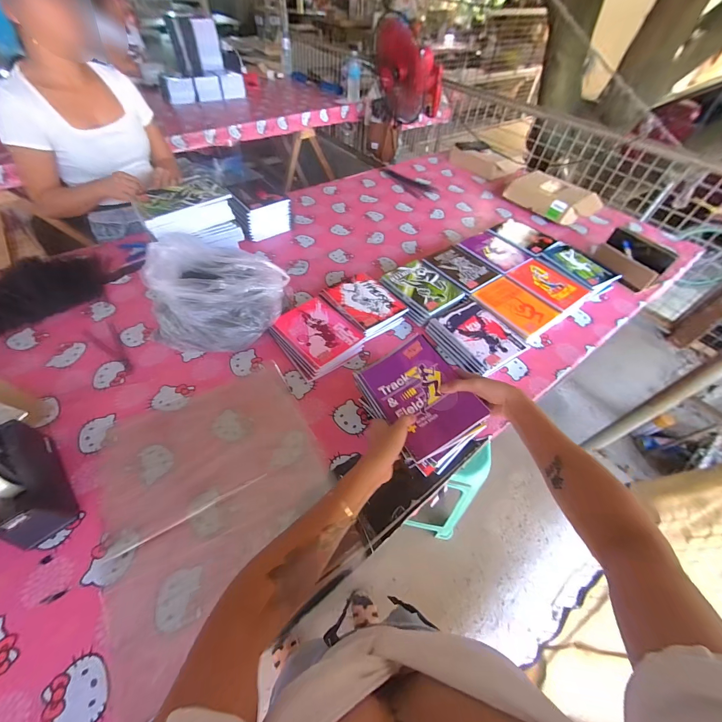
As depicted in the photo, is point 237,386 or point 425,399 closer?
point 425,399

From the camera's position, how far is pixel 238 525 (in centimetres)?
55.7

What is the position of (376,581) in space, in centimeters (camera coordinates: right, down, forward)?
(6.2, 91.1, 127.3)

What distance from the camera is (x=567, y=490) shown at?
1.306 ft

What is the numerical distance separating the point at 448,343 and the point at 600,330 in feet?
1.62

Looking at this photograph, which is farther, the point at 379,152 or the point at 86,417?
the point at 379,152

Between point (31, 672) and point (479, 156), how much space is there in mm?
2180

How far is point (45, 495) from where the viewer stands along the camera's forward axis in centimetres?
53.8

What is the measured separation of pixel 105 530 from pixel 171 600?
179mm

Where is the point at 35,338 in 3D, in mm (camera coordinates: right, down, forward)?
(-844, -59, 799)

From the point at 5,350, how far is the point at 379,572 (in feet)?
4.71

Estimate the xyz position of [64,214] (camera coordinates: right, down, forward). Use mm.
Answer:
(-993, -490, 1030)

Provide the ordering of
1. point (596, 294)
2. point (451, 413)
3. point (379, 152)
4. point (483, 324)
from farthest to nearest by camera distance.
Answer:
point (379, 152)
point (596, 294)
point (483, 324)
point (451, 413)

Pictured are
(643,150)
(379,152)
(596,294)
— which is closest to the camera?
(596,294)

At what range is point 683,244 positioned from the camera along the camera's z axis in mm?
1305

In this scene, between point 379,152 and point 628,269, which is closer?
point 628,269

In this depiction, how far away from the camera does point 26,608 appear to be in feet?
1.57

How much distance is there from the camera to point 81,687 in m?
0.43

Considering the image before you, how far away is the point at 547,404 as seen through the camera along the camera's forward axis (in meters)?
1.87

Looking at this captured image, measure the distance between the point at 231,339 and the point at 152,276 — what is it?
23.6 centimetres

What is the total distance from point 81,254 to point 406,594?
1.74m

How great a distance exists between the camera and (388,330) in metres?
0.86

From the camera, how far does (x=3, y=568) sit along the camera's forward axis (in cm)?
50.9
